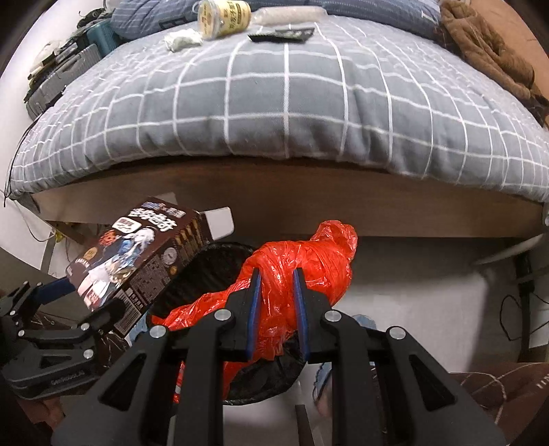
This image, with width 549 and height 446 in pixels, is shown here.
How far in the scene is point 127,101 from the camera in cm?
15.2

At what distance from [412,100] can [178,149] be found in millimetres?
228

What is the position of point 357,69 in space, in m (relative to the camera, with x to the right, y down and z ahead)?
(0.072, -0.143, 0.147)

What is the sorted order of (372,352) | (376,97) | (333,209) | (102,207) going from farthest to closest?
1. (102,207)
2. (333,209)
3. (376,97)
4. (372,352)

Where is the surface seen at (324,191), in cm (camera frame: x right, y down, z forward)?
(5.4, -3.9, 25.2)

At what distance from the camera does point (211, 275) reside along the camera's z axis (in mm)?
419

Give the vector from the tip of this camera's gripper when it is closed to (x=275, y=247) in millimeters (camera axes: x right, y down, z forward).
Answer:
(-4, -22, 3)

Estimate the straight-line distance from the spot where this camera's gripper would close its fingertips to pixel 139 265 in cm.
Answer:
11.9

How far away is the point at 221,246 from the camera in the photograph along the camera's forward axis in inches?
13.96

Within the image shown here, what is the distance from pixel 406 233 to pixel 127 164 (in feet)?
1.54

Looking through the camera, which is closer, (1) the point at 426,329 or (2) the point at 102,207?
(2) the point at 102,207

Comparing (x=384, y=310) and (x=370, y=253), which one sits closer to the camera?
(x=384, y=310)

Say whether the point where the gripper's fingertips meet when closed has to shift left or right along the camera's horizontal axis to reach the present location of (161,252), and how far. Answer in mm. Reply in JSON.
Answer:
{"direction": "left", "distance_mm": 107}

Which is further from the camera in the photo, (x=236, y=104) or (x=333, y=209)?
(x=333, y=209)

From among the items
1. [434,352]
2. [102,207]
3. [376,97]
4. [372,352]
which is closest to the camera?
[372,352]

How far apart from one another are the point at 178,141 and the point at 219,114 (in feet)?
0.15

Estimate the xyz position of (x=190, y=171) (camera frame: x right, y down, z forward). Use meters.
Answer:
(-0.105, -0.062, 0.229)

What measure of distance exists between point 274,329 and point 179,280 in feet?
1.07

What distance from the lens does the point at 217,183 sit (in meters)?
0.25

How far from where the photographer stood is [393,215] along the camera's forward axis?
0.29m

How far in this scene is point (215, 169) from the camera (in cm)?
22.8

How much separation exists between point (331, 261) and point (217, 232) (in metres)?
0.14

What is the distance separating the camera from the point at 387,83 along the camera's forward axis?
14.7 centimetres

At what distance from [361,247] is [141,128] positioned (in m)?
0.61

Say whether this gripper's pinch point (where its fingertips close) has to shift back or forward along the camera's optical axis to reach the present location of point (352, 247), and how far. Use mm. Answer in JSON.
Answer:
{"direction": "forward", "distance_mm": 24}

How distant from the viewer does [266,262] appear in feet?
0.40

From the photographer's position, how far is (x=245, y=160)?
22.0 cm
